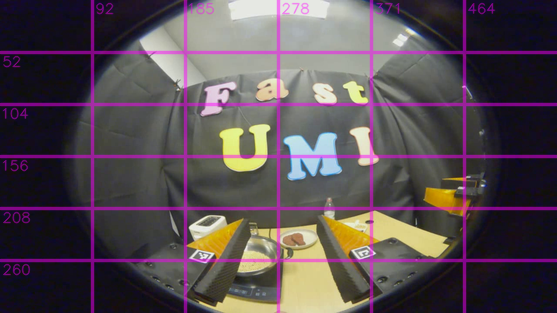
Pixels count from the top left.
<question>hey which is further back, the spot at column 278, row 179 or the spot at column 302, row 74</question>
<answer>The spot at column 302, row 74</answer>
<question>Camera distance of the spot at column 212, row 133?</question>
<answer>Around 92.2 centimetres</answer>
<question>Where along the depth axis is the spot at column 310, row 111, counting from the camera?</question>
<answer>Around 97.7 centimetres</answer>
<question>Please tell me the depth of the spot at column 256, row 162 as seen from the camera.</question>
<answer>Around 89.3 centimetres</answer>
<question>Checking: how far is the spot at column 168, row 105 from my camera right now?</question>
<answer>Around 90.7 centimetres</answer>
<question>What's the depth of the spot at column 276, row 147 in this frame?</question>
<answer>Around 91.8 centimetres</answer>
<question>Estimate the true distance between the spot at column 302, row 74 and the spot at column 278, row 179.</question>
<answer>Around 108.3 centimetres</answer>
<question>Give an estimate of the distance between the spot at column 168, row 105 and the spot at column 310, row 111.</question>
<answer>Around 129.3 centimetres</answer>
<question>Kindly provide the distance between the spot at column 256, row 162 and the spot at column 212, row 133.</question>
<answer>Around 41.4 centimetres</answer>
